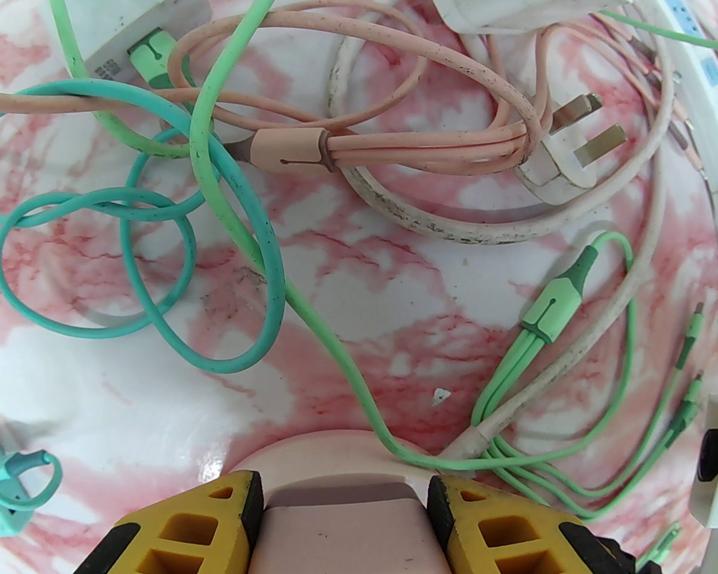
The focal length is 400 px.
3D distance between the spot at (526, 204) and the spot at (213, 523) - 13.7 cm.
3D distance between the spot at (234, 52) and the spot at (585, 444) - 19.3 cm.
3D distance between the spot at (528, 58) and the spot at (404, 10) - 5.3 cm.
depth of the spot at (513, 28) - 11.2 cm.
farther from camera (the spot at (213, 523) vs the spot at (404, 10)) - The spot at (404, 10).
